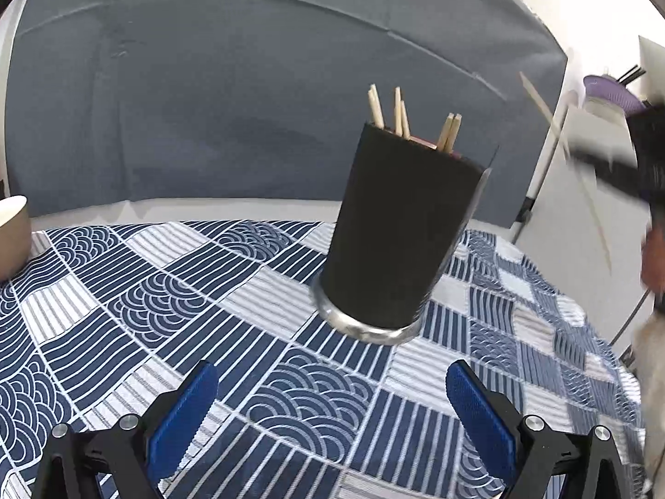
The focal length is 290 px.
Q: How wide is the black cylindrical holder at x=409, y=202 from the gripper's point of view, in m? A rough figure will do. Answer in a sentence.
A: The breadth of the black cylindrical holder at x=409, y=202 is about 0.09 meters.
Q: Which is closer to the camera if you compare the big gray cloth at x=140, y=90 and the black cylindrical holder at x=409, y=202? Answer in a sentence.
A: Of the big gray cloth at x=140, y=90 and the black cylindrical holder at x=409, y=202, the lower depth value goes to the black cylindrical holder.
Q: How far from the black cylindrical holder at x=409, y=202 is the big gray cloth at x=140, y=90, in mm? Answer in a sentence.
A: Taking depth into account, the big gray cloth at x=140, y=90 and the black cylindrical holder at x=409, y=202 are 349 millimeters apart.
